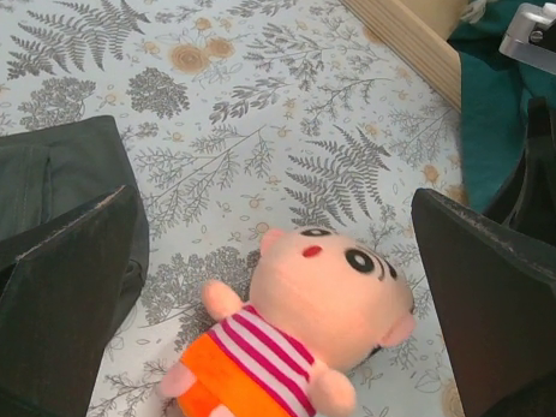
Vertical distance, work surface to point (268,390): 3.1 inches
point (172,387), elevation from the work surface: 1.8 inches
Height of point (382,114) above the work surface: 0.0 inches
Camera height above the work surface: 14.8 inches
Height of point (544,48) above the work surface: 10.3 inches
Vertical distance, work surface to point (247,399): 2.9 inches
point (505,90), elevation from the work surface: 2.4 inches
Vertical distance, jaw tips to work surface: 9.8 inches
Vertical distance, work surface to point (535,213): 8.4 inches
